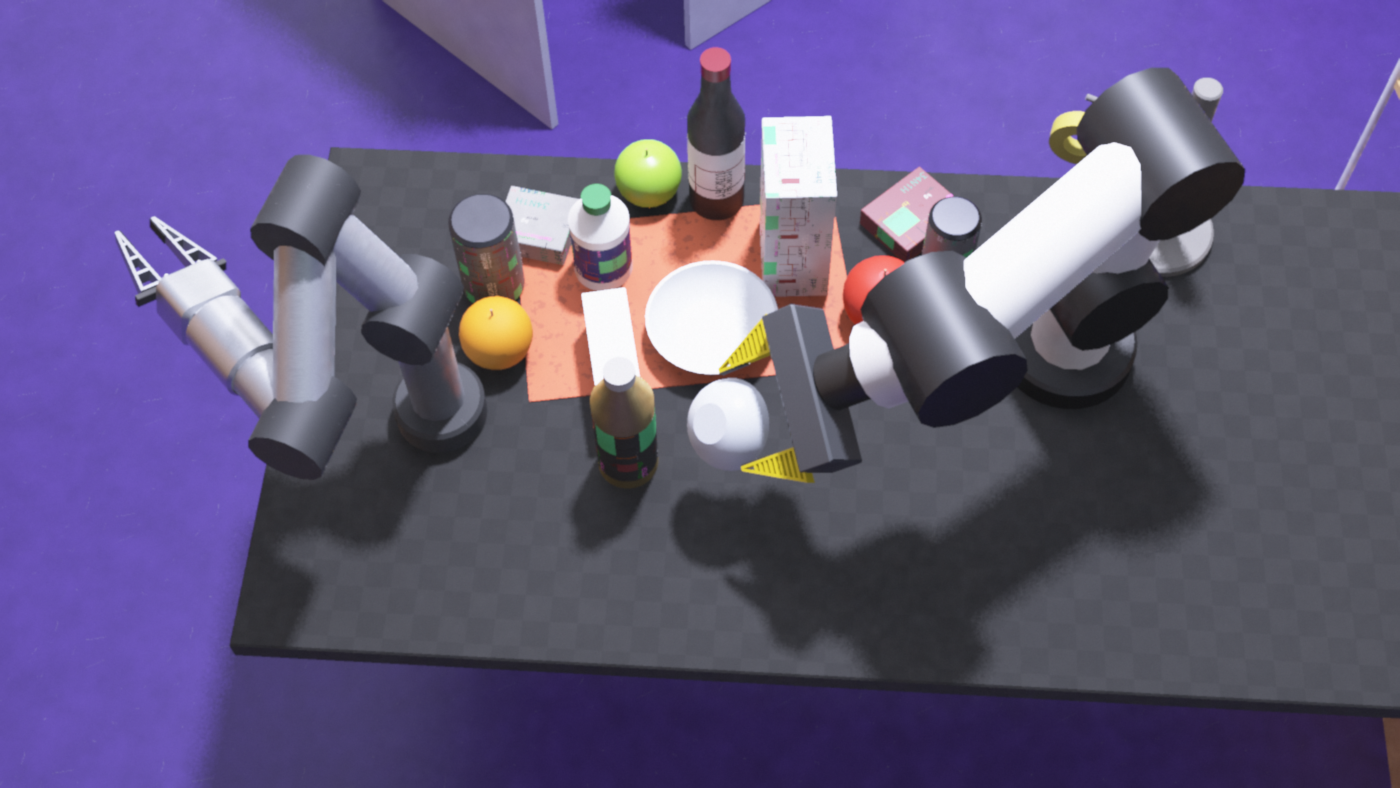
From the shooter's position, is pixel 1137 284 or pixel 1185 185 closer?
pixel 1185 185

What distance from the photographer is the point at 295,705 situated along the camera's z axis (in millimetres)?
2368

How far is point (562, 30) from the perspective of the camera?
292.7 cm

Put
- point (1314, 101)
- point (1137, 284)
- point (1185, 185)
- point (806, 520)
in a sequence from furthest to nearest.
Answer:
point (1314, 101)
point (806, 520)
point (1137, 284)
point (1185, 185)

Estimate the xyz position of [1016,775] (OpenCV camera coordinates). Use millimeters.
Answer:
(404, 487, 2308)

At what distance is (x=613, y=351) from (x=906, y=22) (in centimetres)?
132.4

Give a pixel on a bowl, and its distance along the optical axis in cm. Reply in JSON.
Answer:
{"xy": [728, 424], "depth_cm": 166.7}

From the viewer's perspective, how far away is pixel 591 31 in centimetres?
292.6

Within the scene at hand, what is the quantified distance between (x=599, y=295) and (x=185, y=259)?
1.332 ft

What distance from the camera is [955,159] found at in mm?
2789

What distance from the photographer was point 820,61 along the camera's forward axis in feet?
9.477

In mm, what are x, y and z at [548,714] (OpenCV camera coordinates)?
(-198, 418, 2357)

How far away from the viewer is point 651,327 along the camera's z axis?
1858mm

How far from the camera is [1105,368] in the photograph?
5.969ft

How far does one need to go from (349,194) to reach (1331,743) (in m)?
1.481

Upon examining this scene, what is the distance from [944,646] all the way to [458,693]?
34.34 inches

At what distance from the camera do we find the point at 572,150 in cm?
280.8

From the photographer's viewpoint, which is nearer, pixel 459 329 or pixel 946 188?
pixel 459 329
